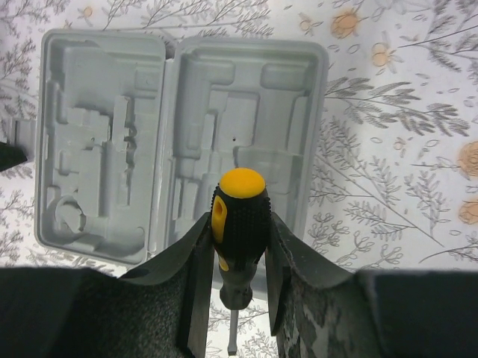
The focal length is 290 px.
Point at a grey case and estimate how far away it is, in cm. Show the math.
Location: (142, 130)
Endpoints: (36, 144), (312, 158)
Apparent size = √((312 − 36)² + (158 − 144)²) = 276 px
Physical size ≈ 25.1 cm
Distance from the camera = focal length × physical size / apparent size = 290 × 25.1 / 276 = 26.4 cm
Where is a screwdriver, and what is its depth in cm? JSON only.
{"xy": [241, 201], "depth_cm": 11.7}
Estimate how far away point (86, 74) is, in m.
0.279
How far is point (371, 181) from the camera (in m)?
0.231
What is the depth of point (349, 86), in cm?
22.7
